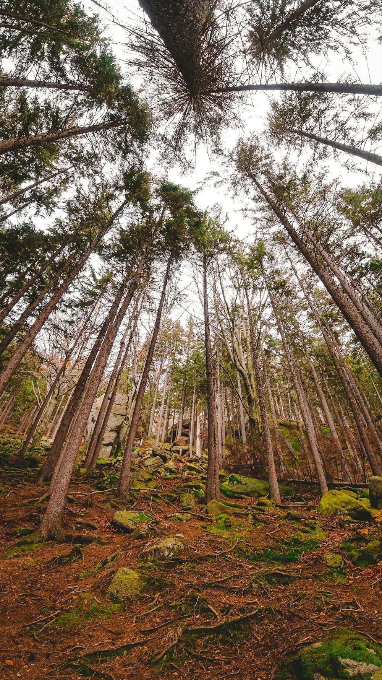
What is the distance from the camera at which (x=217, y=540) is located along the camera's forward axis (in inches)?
228

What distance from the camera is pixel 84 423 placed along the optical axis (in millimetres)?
7133

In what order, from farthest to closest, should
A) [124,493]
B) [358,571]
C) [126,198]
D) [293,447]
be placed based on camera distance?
[293,447] → [126,198] → [124,493] → [358,571]

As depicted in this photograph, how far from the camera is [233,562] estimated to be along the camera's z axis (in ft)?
15.6

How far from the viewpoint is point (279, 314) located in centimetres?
1334

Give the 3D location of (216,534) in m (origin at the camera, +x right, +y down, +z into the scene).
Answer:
(0.64, 4.83, 6.22)

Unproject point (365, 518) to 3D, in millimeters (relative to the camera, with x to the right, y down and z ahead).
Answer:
(4859, 4955, 6961)

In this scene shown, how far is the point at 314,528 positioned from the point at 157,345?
46.0ft

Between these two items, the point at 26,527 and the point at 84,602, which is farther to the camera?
the point at 26,527

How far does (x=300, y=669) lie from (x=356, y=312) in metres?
7.13

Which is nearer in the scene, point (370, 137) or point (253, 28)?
point (253, 28)

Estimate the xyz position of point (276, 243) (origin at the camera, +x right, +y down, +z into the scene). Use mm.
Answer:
(3824, -4318, 11164)

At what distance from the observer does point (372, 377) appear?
84.3 ft

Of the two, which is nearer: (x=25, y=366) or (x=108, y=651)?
(x=108, y=651)

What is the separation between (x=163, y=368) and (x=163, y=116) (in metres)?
20.9

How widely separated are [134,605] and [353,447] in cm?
1962

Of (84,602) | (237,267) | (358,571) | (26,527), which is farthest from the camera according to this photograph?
(237,267)

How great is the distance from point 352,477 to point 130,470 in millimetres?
11653

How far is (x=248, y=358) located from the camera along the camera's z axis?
1506 cm

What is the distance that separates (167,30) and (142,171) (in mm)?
8130

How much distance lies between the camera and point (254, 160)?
10188 millimetres

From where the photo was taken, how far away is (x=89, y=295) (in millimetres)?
13344

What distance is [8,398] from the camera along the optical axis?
112 feet
